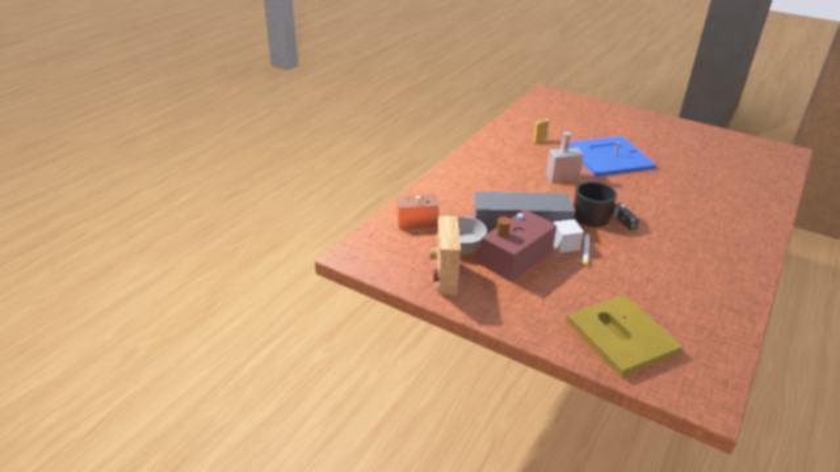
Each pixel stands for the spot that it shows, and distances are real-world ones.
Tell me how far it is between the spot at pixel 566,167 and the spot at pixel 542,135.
7.1 in.
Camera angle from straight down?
55 degrees.
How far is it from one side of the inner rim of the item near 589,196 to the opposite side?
2.7 in.
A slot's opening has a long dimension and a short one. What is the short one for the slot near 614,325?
0.9 in.
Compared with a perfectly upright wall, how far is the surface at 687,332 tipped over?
90 degrees.
